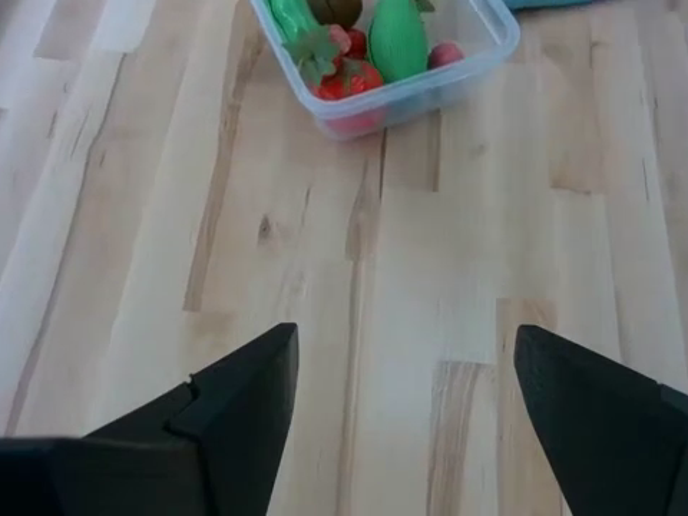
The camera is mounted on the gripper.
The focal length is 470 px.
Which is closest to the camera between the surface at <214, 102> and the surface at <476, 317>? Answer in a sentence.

The nearer to the camera, of the surface at <214, 102> and the surface at <476, 317>, is the surface at <476, 317>.

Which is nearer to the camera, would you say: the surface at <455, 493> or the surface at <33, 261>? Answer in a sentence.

Comparing how far the surface at <455, 493> and the surface at <33, 261> are from the camera, the nearer is the surface at <455, 493>.

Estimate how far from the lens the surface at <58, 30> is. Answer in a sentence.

The distance between the lens and the surface at <58, 30> is 42.1 cm.

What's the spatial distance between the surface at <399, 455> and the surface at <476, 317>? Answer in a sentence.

The surface at <399, 455> and the surface at <476, 317> are 10.7 cm apart.

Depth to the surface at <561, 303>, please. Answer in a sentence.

Looking through the camera, the surface at <561, 303> is about 32.5 cm away.

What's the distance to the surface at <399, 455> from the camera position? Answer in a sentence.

Measured from the camera, the surface at <399, 455> is 29.0 cm away.

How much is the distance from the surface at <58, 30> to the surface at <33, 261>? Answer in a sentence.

The actual distance between the surface at <58, 30> and the surface at <33, 261> is close to 22.1 cm.

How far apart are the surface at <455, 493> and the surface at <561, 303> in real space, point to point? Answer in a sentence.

The vector from the surface at <455, 493> to the surface at <561, 303> has a length of 15.0 cm.

